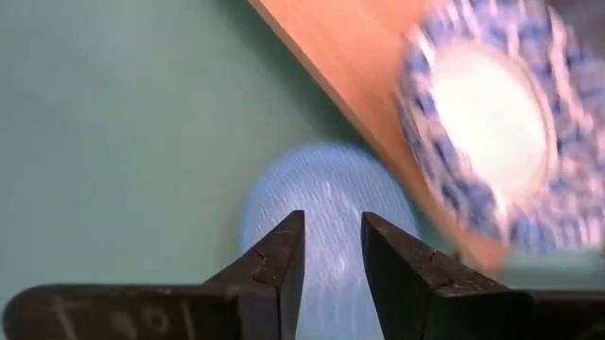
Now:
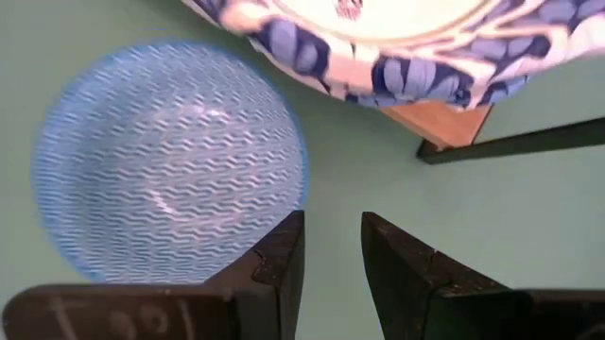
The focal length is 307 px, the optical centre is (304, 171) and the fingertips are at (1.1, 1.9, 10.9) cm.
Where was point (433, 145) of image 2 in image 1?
[464, 256]
